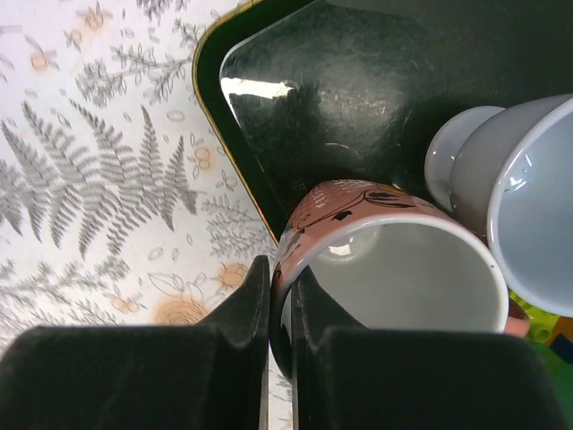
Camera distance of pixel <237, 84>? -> Approximately 20.0cm.
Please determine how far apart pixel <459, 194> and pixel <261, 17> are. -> It comes to 13.2cm.
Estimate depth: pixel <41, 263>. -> 23.9cm from the camera.
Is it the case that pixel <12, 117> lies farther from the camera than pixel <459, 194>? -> yes
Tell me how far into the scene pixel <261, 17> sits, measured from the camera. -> Looks like 18.1cm.
